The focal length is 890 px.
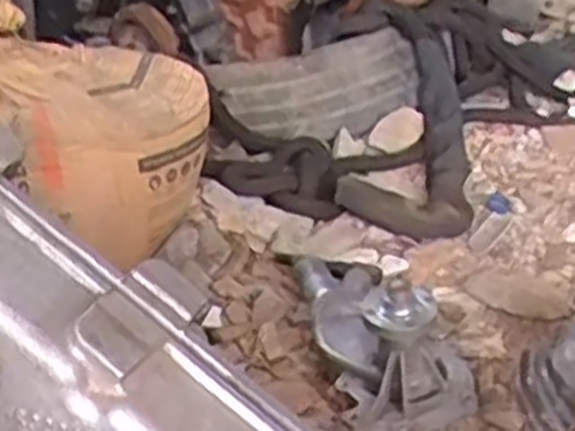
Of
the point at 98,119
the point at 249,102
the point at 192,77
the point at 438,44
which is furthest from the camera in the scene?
the point at 438,44

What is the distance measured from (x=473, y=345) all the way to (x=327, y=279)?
178mm

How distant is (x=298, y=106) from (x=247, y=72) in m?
0.094

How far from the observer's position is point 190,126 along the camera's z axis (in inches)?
42.63

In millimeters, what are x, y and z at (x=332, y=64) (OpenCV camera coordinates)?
(69, -232, 1367)

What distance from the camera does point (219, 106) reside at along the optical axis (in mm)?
1361

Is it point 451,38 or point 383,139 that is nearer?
point 383,139

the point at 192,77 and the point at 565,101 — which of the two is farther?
the point at 565,101

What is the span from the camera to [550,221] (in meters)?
1.256

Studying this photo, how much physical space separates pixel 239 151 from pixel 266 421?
1.009m

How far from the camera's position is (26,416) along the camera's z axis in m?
0.359

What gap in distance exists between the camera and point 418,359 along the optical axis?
2.934 ft

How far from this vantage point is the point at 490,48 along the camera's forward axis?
1.675 m

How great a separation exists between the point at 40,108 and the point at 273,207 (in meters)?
0.355

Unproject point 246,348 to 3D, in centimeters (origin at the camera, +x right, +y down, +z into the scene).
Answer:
(-4.7, 15.2, 102.2)

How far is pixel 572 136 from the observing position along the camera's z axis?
1498 mm

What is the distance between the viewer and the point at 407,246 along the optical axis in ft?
3.827

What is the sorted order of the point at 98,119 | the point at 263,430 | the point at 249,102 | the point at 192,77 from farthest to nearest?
the point at 249,102 > the point at 192,77 > the point at 98,119 > the point at 263,430

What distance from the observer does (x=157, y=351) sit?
1.217 ft

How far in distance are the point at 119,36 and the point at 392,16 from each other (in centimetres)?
43.0

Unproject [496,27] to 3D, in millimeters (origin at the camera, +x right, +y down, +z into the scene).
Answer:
(412, -371, 1779)

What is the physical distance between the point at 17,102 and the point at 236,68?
0.420m

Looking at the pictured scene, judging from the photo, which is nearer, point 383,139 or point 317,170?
point 317,170
